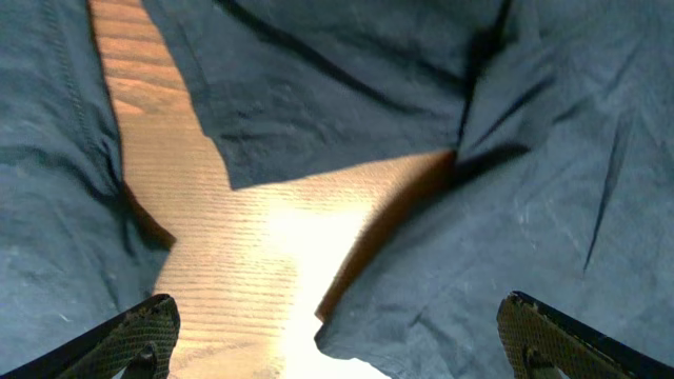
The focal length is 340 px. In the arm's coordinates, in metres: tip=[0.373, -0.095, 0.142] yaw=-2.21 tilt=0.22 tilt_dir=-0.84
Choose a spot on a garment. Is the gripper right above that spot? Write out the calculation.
Garment: pixel (524, 83)
Where the gripper would land: (329, 186)
Offset right in the picture ≈ 0.130 m
Offset up in the picture ≈ 0.072 m
Picture right, in the arm's axes = (cos(yaw), sin(yaw)) = (cos(-2.21), sin(-2.21)) = (-0.597, -0.803)
Picture up, in the arm's axes = (-sin(yaw), cos(yaw)) = (0.803, -0.597)
Move = offset right × picture right + offset up × picture up = 0.130 × (-0.597, -0.803) + 0.072 × (0.803, -0.597) = (-0.020, -0.147) m
Goal = tip + move = (0.373, -0.095) + (-0.020, -0.147) = (0.353, -0.242) m
Distance to move = √((-0.020)² + (-0.147)²) = 0.148 m
Lined up (within 0.02 m)? 0.148 ≥ 0.02, so no
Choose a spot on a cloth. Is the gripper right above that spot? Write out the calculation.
Cloth: pixel (80, 259)
Where the gripper would land: (329, 186)
Offset right in the picture ≈ -0.167 m
Offset up in the picture ≈ -0.045 m
Picture right, in the arm's axes = (cos(yaw), sin(yaw)) = (cos(-2.21), sin(-2.21)) = (-0.597, -0.803)
Picture up, in the arm's axes = (-sin(yaw), cos(yaw)) = (0.803, -0.597)
Move = offset right × picture right + offset up × picture up = -0.167 × (-0.597, -0.803) + (-0.045) × (0.803, -0.597) = (0.064, 0.161) m
Goal = tip + move = (0.373, -0.095) + (0.064, 0.161) = (0.437, 0.066) m
Distance to move = √(0.064² + 0.161²) = 0.173 m
Lined up (within 0.02 m)? 0.173 ≥ 0.02, so no
